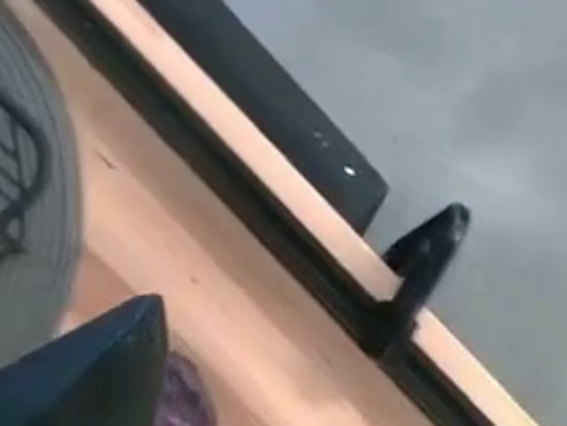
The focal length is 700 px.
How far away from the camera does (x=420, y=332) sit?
0.394 m

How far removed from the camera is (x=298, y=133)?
80.0 cm

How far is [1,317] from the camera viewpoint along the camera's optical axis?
359 mm

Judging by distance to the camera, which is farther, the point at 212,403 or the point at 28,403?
the point at 212,403

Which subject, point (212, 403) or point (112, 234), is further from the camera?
point (112, 234)

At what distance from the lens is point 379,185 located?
80.2cm

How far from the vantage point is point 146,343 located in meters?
0.101

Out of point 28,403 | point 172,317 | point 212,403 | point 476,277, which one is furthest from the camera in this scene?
point 476,277

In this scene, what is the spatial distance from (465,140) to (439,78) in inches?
5.65

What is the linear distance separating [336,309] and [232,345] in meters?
0.060

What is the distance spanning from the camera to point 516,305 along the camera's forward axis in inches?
52.11

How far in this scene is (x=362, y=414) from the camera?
1.262ft

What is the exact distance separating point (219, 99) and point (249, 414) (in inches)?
6.97

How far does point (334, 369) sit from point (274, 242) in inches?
3.06

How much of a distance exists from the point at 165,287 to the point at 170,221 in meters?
0.036

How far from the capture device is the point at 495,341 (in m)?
1.294

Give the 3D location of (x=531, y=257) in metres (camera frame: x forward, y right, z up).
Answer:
(1.356, 0.499, -0.090)

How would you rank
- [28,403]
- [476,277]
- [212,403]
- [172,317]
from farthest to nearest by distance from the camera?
1. [476,277]
2. [172,317]
3. [212,403]
4. [28,403]

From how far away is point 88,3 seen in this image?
39.9cm

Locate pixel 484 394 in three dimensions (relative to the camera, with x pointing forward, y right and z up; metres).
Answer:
(0.376, 0.112, -0.100)

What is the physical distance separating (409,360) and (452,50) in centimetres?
119.6

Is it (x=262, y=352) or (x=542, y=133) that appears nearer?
(x=262, y=352)

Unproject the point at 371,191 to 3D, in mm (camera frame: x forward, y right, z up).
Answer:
(782, 101, 24)
